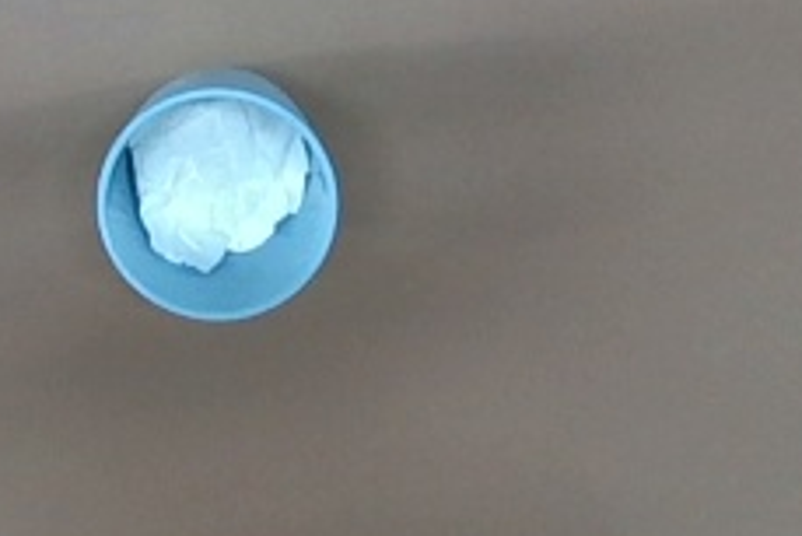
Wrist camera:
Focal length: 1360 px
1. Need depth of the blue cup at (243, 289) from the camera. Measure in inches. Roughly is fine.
About 19 inches.
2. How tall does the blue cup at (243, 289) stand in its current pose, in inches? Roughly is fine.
About 3 inches.
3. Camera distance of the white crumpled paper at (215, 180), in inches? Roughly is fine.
About 19 inches.
